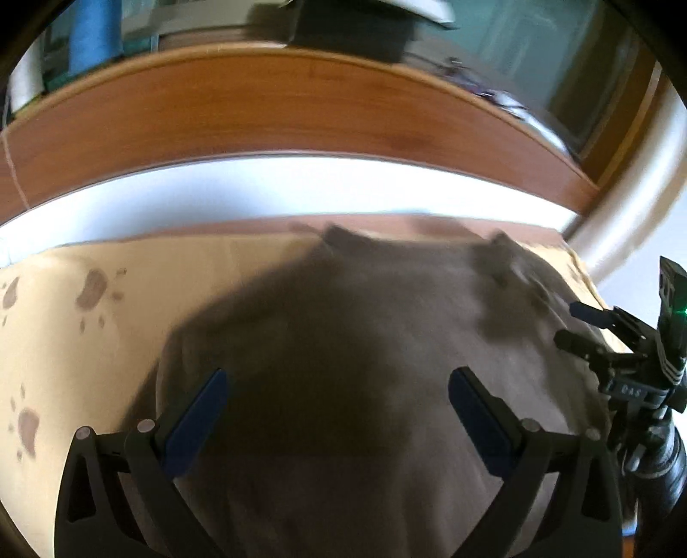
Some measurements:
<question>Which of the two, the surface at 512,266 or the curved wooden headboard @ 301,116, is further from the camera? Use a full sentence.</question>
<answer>In this photo, of the surface at 512,266 and the curved wooden headboard @ 301,116, the more distant one is the surface at 512,266.</answer>
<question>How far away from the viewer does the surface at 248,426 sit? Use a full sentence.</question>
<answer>Looking through the camera, the surface at 248,426 is about 5.2 inches away.</answer>
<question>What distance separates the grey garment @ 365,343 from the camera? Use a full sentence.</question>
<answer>In this image, the depth of the grey garment @ 365,343 is roughly 7.2 inches.</answer>
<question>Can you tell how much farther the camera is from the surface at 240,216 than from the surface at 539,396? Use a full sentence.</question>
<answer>The depth gap between the surface at 539,396 and the farther surface at 240,216 is 3.3 inches.</answer>
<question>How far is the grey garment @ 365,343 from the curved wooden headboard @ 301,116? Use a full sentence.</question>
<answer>The estimated distance from the curved wooden headboard @ 301,116 to the grey garment @ 365,343 is 8.1 inches.</answer>
